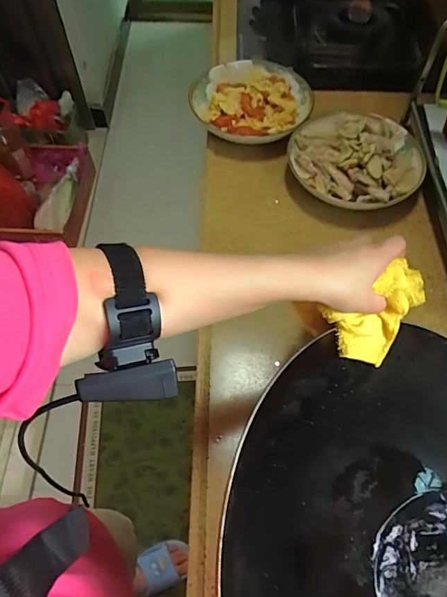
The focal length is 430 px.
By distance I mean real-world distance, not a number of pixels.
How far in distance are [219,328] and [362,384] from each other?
182 mm

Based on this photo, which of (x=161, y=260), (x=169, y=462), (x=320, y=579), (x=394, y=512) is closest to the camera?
(x=161, y=260)

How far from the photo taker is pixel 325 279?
14.20 inches

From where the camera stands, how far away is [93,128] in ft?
6.388

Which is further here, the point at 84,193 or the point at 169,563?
the point at 84,193

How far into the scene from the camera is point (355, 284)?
0.372m

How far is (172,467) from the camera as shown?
3.872ft

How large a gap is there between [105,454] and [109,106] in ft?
4.499

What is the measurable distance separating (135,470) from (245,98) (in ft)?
3.163

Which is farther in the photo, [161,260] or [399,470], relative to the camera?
[399,470]

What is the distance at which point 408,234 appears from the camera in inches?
24.35

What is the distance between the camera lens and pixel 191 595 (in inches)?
14.87

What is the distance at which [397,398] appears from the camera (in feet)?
1.612

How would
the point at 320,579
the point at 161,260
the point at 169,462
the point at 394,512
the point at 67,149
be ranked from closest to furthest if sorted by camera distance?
1. the point at 161,260
2. the point at 320,579
3. the point at 394,512
4. the point at 169,462
5. the point at 67,149

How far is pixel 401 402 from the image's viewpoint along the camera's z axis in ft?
1.618

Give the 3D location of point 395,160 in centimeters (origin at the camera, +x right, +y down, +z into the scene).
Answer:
(26.3, -20.9, 66.2)

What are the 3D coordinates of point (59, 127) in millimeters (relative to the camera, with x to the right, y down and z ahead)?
(-594, -616, 1641)

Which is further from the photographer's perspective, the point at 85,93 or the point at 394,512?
the point at 85,93

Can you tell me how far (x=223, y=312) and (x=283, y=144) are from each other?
1.411 ft

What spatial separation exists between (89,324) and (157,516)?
3.264 ft

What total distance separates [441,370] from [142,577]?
873 mm

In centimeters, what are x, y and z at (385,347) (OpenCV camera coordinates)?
(17.6, 5.3, 45.7)

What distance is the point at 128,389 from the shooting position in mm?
309
